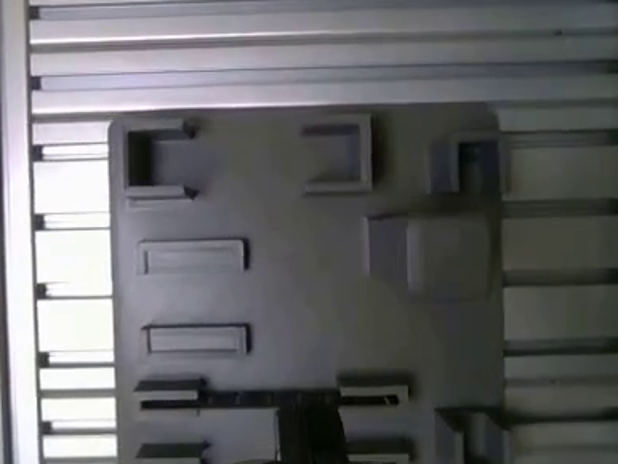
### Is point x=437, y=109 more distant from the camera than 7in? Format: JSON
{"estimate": true}

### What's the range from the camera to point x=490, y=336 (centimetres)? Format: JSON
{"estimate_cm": 36.1}

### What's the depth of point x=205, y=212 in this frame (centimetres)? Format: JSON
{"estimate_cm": 34.6}

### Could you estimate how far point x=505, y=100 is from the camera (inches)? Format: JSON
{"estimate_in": 14.3}

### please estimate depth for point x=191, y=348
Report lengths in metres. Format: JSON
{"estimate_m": 0.339}

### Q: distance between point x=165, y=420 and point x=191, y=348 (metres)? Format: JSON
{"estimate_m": 0.044}

